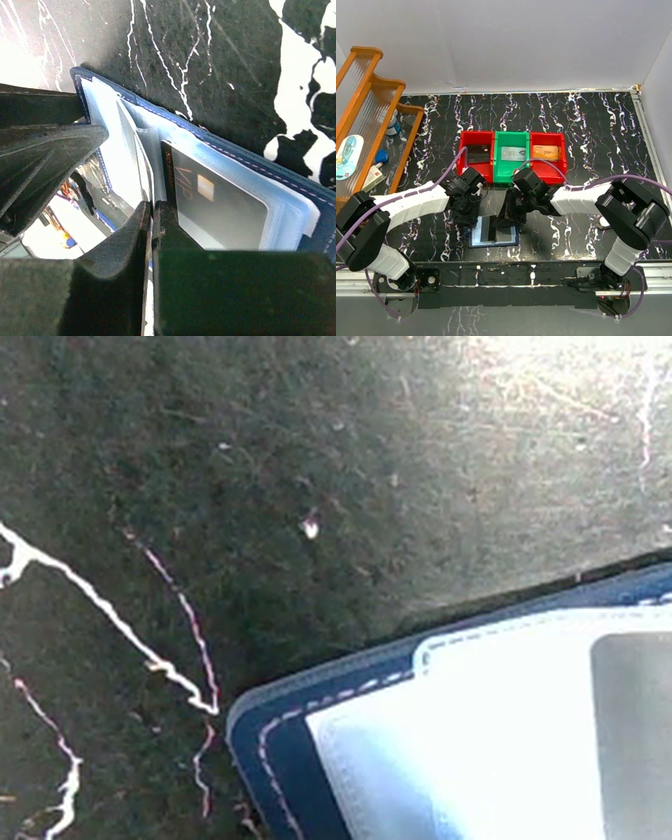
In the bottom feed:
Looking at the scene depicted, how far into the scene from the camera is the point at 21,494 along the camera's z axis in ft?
0.388

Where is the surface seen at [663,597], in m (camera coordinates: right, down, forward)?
(0.038, 0.001, 0.128)

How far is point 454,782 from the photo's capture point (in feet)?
0.449

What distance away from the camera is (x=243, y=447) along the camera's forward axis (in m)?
0.118

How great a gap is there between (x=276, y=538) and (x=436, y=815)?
0.042 m

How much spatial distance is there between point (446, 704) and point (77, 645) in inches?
1.72

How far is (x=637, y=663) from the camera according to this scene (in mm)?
127

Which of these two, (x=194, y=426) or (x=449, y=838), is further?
(x=449, y=838)

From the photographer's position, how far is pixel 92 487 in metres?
0.119

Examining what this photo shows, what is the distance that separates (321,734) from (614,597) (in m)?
0.038

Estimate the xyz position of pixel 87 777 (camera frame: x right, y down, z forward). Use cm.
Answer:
(-3.1, 2.4, 13.7)

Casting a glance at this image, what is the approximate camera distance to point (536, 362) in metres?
0.117

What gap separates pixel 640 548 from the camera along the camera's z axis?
0.422 feet

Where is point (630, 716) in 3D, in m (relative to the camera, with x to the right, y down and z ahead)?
(0.036, 0.016, 0.131)

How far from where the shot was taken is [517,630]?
128 millimetres

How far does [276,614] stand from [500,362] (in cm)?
3.7

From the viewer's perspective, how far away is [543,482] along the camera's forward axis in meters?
0.124
